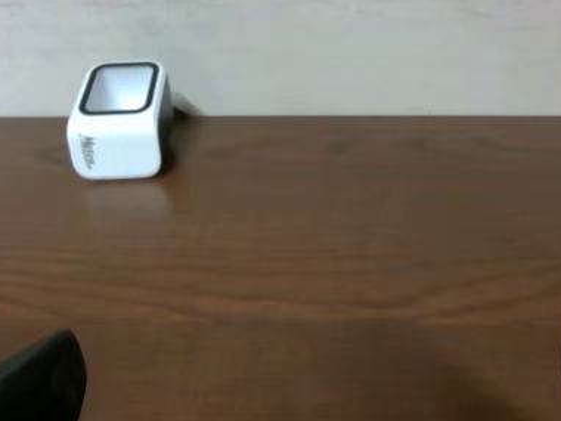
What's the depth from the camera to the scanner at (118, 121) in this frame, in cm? 46.0
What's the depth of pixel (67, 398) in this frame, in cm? 9.5
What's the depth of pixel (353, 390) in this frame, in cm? 27.3
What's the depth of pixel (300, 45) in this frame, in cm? 55.8
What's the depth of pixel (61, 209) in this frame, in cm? 45.2
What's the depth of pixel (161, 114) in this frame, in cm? 48.7
